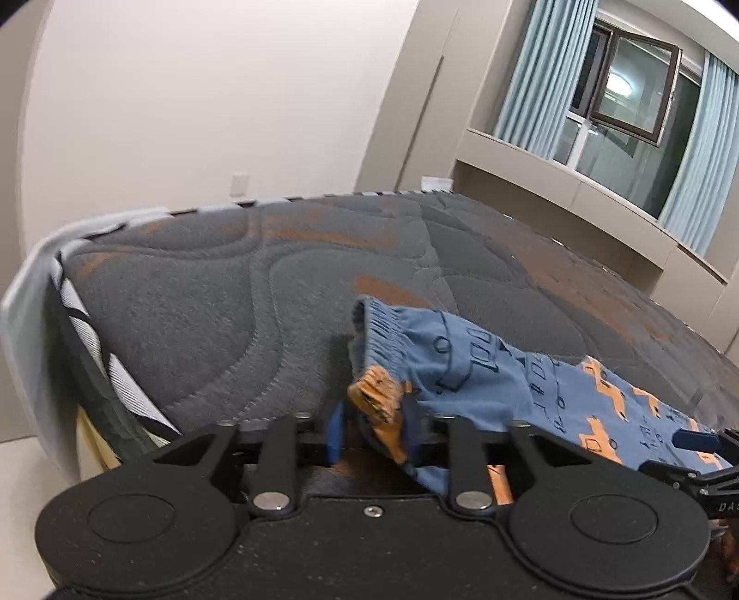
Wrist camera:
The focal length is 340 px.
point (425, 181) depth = 119.7 centimeters
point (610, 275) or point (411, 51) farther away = point (411, 51)
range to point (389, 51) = 153.7 centimeters
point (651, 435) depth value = 23.2 centimeters
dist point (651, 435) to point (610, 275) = 113.5 centimeters
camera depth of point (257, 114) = 117.4 centimeters
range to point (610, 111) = 172.4 centimeters
